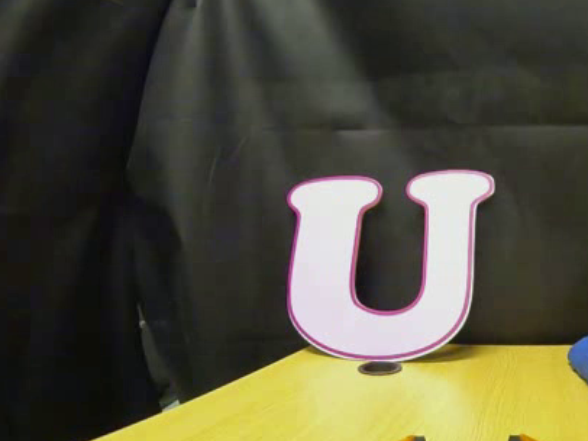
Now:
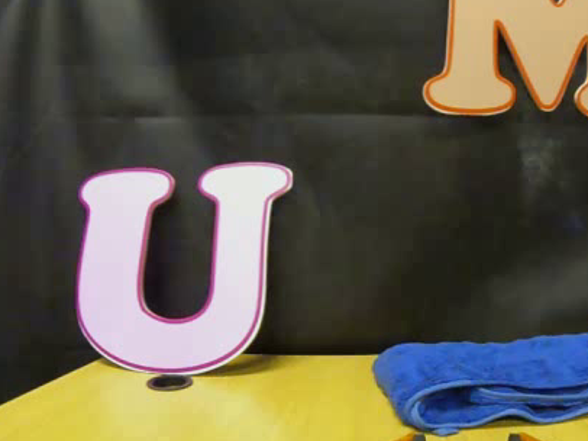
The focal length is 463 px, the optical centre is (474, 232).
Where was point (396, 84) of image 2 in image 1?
[584, 98]
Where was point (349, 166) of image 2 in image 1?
[544, 172]
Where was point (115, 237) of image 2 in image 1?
[325, 239]
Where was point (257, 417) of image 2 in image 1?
[463, 398]
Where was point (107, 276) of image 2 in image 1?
[318, 274]
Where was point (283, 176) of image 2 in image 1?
[486, 182]
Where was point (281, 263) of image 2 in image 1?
[486, 261]
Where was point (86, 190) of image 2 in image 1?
[294, 197]
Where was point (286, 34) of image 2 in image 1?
[475, 52]
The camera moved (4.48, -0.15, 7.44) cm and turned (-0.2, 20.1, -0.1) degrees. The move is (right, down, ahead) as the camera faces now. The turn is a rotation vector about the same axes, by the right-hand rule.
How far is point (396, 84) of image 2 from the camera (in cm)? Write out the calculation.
Match in image 1: (584, 98)
Lens distortion: too large to triangulate
Estimated depth: about 67.4 cm
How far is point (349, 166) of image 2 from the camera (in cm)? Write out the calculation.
Match in image 1: (544, 172)
Lens distortion: too large to triangulate
Estimated depth: about 67.3 cm
